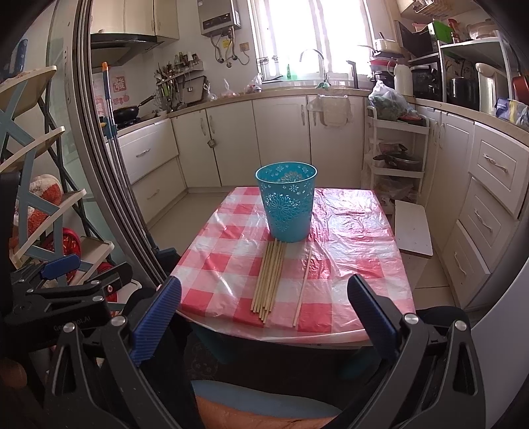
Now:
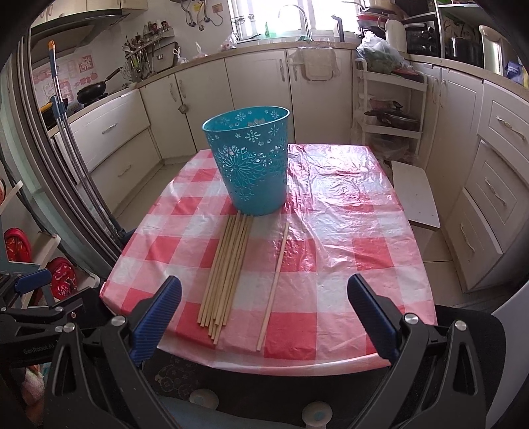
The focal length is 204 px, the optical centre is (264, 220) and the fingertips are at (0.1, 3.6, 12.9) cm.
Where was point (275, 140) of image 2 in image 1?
[307, 191]
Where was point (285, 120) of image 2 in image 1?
[314, 177]
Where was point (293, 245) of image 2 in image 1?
[315, 262]
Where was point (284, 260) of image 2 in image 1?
[309, 272]
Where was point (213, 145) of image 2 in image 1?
[264, 191]
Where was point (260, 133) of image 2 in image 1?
[298, 186]
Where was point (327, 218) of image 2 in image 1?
[339, 245]
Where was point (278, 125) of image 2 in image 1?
[310, 181]
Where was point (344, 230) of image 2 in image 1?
[350, 254]
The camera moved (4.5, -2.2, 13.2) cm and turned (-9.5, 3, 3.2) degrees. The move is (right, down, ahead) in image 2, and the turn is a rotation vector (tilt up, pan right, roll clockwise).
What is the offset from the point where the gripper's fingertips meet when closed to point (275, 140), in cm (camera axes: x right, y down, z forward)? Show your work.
In image 1: (307, 191)
Lens distortion: small
With the camera's turn undone = (307, 191) rotated by (9.5, -3, -3.2) degrees = (295, 154)
Parallax in x = 295 - 275 = 20 px
Pixels from centre = 295 - 264 = 31 px
Depth = (focal length · move right - pixels from centre · move ahead) / parallax = (204 · 4.5 - 31 · 13.2) / 20 = (918 - 409.2) / 20 = 508.8 / 20 = 25.4 cm
Right of the camera ≈ 1.4 cm
Down from the camera ≈ -10.7 cm
From the fingertips = (right, down, depth) - fingertips = (1.4, -10.7, 25.4) - (0.1, 3.6, 12.9) = (1.3, -14.3, 12.5) cm
Would the fingertips close on that exact spot? no
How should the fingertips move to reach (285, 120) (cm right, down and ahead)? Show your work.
In image 1: (314, 177)
Lens distortion: too large to triangulate
Estimated depth ≈ 25.0 cm
Right of the camera ≈ 2.9 cm
Down from the camera ≈ -13.6 cm
From the fingertips = (right, down, depth) - fingertips = (2.9, -13.6, 25.0) - (0.1, 3.6, 12.9) = (2.8, -17.2, 12.1) cm
Would the fingertips close on that exact spot? no
